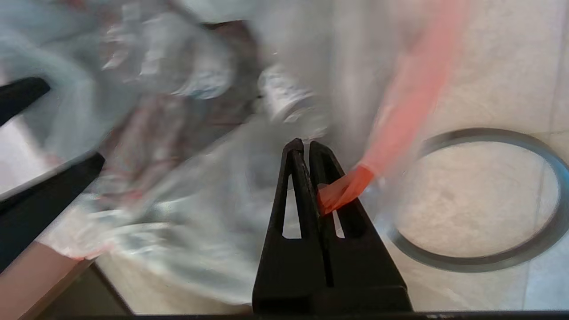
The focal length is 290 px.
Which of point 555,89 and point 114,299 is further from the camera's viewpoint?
point 114,299

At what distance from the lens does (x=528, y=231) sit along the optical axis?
426 millimetres

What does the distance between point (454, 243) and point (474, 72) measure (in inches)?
10.98

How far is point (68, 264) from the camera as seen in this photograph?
2.115 ft

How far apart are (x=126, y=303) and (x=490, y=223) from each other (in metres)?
0.958

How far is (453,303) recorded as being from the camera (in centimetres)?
53.7

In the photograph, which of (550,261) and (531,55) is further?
(550,261)

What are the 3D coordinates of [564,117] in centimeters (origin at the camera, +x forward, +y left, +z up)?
(33.6, -33.6, 5.3)

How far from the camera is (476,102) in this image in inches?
13.78

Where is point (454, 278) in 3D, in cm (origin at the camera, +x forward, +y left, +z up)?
(50.4, -30.5, -21.0)

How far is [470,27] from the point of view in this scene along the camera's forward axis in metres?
0.314

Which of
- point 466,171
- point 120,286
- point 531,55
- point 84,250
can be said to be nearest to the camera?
point 531,55

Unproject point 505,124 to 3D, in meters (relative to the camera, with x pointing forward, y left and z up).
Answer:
(0.355, -0.278, 0.046)

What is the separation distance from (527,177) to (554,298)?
259mm

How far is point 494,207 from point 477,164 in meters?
0.083

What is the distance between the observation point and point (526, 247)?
438mm

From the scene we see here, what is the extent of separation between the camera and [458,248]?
1.538 feet

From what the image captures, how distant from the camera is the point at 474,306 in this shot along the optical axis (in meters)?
0.531

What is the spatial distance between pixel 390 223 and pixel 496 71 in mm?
262

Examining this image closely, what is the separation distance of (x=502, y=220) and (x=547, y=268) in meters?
0.127

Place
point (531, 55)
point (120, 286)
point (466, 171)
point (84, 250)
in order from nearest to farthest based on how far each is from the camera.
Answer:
point (531, 55) < point (466, 171) < point (84, 250) < point (120, 286)

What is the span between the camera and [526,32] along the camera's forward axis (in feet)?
0.999
